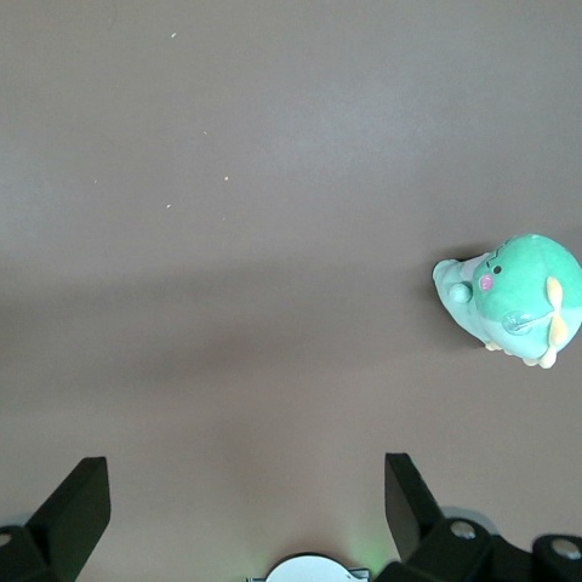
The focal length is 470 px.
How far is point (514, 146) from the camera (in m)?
0.570
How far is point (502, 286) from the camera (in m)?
0.455
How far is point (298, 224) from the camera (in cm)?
60.3
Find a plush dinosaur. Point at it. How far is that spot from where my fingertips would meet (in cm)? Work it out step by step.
Where the fingertips would meet: at (247, 463), depth ~ 16.4 cm
Plush dinosaur: at (519, 296), depth ~ 44.3 cm
Ahead = object depth - fingertip depth = 44.3 - 16.4 = 27.9 cm
Right of the fingertips ~ 24.0 cm
Down from the fingertips ~ -5.6 cm
Straight-line distance = sqrt(ahead**2 + right**2 + down**2) = sqrt(27.9**2 + 24.0**2 + (-5.6)**2) = 37.2 cm
